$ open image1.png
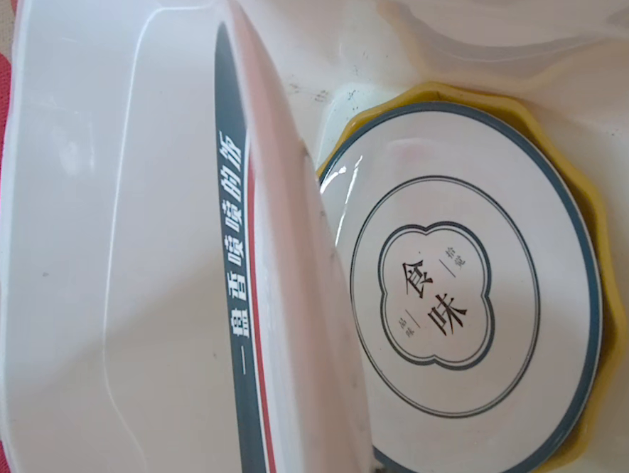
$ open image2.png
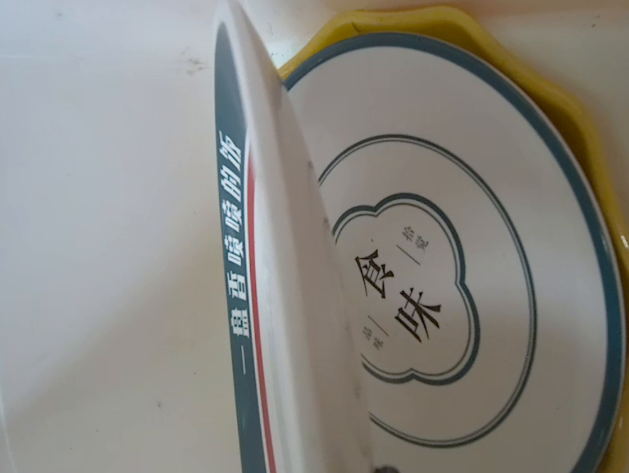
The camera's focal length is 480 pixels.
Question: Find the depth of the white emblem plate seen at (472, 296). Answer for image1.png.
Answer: 22.6 cm

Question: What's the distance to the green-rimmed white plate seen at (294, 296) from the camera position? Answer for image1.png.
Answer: 7.2 cm

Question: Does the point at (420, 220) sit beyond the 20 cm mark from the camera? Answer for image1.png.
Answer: yes

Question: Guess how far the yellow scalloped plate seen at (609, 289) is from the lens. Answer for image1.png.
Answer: 17.7 cm

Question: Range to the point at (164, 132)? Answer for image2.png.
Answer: 25.9 cm

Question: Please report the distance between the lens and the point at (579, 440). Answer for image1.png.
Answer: 19.0 cm

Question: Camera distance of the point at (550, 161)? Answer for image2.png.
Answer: 11.6 cm

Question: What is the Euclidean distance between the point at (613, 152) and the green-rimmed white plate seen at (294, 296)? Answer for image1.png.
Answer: 18.1 cm

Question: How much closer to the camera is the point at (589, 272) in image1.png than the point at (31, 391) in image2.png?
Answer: 6.4 cm

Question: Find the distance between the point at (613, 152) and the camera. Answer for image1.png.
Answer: 19.1 cm

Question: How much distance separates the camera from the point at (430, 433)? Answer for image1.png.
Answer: 24.5 cm

